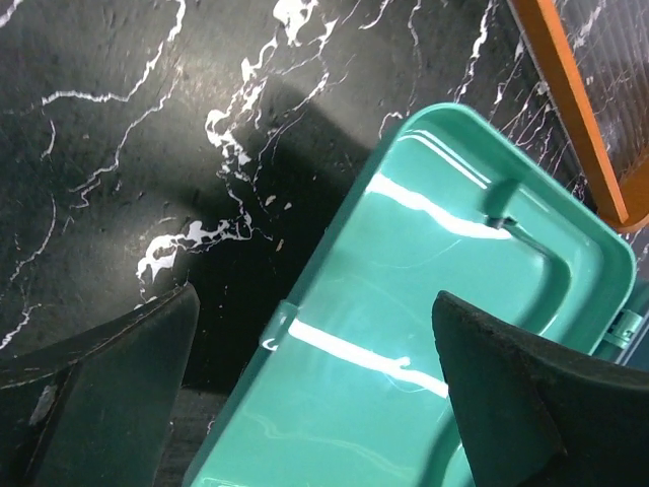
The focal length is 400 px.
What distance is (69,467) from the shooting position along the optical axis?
0.245ft

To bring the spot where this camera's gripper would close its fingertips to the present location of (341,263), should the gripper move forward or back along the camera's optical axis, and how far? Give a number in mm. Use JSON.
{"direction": "forward", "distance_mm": 20}

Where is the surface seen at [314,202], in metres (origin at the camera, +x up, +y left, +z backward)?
(0.026, 0.001, -0.236)

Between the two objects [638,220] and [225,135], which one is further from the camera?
[638,220]

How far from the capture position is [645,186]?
36.3cm

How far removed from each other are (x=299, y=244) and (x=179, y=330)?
11.8 centimetres

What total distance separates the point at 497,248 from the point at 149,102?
179mm

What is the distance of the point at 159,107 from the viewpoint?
0.182 meters

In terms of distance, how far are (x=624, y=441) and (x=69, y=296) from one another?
0.697 ft

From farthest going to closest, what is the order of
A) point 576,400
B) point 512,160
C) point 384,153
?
1. point 512,160
2. point 384,153
3. point 576,400

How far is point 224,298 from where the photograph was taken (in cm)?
23.0

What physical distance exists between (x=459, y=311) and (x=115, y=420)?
9.6cm

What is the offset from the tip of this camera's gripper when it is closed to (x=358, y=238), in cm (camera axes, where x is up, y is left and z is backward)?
(2.2, -1.9, -2.0)

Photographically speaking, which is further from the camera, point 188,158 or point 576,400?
point 188,158

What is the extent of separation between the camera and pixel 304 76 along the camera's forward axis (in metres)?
0.208

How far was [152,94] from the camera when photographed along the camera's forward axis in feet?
0.586

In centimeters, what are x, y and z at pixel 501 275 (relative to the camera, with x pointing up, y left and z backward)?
(-1.5, -9.4, -20.1)

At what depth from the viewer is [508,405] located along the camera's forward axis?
8.9cm

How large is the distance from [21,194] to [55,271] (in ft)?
0.124

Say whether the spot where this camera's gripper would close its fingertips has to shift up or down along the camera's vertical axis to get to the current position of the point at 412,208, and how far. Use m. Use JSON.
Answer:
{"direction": "up", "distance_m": 0.036}

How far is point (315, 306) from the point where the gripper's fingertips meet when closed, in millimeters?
24

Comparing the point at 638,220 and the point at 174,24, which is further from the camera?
the point at 638,220

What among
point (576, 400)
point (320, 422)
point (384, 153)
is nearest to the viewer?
point (576, 400)

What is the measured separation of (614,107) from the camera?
34.0cm

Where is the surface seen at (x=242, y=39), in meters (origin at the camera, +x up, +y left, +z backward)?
(0.099, 0.035, -0.188)

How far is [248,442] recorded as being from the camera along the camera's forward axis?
18.2 centimetres
